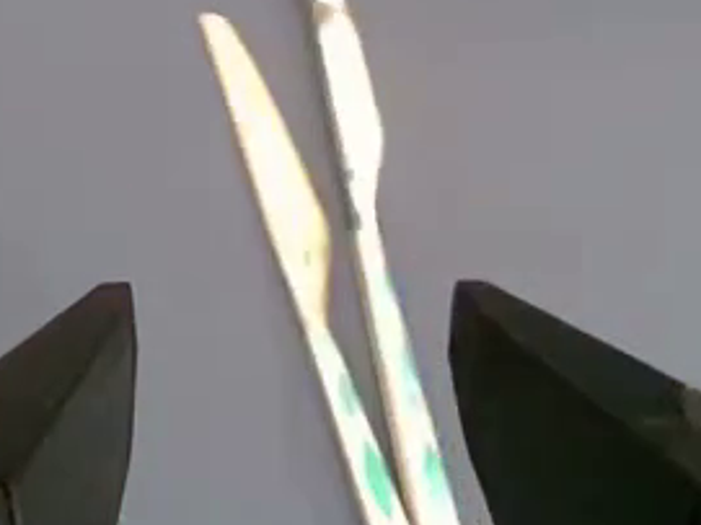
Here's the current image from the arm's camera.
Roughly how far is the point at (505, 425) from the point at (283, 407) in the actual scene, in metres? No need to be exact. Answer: roughly 0.19 m
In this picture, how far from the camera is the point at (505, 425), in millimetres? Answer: roughly 94 mm
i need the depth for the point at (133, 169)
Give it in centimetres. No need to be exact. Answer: roughly 25 cm
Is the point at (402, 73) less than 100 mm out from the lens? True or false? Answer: false
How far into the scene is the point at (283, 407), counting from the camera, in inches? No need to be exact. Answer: roughly 11 in
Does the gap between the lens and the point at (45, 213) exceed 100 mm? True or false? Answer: true
